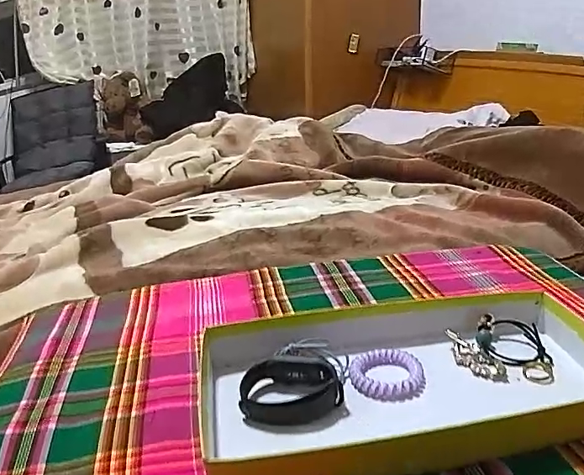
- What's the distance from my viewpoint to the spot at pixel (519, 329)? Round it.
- about 15 inches
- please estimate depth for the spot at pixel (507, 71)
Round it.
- about 66 inches
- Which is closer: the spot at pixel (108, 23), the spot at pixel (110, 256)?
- the spot at pixel (110, 256)
